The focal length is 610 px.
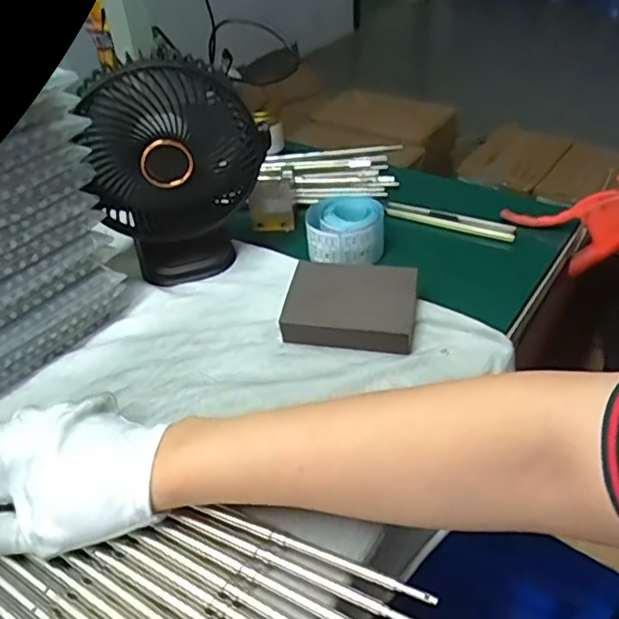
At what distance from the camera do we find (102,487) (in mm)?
331

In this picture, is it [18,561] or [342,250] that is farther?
[342,250]

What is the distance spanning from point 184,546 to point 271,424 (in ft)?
0.284

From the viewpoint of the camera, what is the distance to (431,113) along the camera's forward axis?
55.71 inches

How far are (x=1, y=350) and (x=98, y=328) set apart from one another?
83mm

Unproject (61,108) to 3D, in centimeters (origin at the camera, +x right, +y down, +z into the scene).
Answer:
(-16.6, -13.4, 40.6)

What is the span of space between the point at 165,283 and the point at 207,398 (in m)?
0.154

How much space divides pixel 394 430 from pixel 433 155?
129.0 centimetres

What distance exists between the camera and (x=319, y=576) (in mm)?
320

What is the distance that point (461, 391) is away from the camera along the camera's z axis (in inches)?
11.64

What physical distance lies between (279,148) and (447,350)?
0.359m

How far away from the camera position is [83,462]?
34.0 cm

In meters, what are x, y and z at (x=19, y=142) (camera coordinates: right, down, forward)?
(-0.186, -0.107, 0.390)

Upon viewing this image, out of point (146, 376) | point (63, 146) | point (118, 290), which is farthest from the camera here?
point (118, 290)

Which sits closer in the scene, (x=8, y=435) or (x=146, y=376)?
(x=8, y=435)

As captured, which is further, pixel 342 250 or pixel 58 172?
pixel 342 250

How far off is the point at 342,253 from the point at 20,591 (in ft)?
1.109

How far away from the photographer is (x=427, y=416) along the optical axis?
0.292 meters

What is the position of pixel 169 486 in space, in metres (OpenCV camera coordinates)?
(-0.074, 0.094, 0.323)

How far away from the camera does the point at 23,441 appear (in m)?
0.357

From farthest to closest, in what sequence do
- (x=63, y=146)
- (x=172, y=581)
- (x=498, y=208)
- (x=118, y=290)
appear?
(x=498, y=208)
(x=118, y=290)
(x=63, y=146)
(x=172, y=581)

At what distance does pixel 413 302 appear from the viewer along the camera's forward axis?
1.566ft

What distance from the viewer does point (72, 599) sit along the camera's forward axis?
32.1cm
